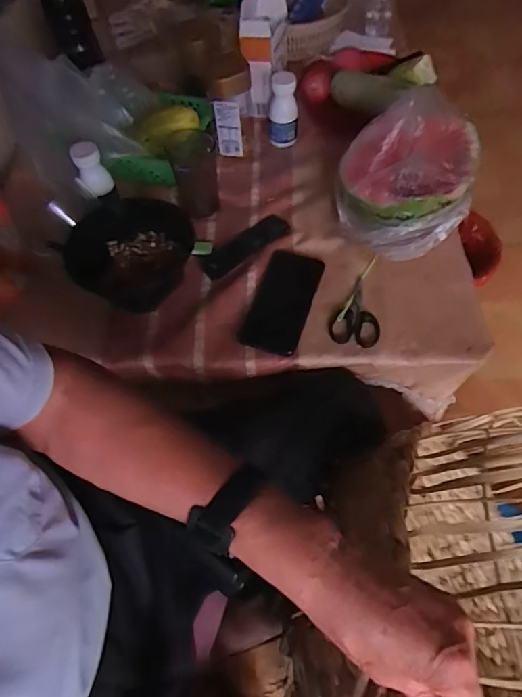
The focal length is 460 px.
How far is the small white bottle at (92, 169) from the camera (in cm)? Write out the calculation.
Endpoints: (77, 142), (103, 196)
True size ≈ 9.0 cm
Apparent size = √((103 − 77)² + (196 − 142)²) = 60 px
Distance from the camera = focal length × true size / apparent size = 460 × 9.0 / 60 = 69.0 cm
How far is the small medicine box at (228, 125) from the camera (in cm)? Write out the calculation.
Endpoints: (225, 101), (232, 157)
True size ≈ 9.3 cm
Apparent size = √((232 − 225)² + (157 − 101)²) = 56 px
Distance from the camera = focal length × true size / apparent size = 460 × 9.3 / 56 = 76.4 cm
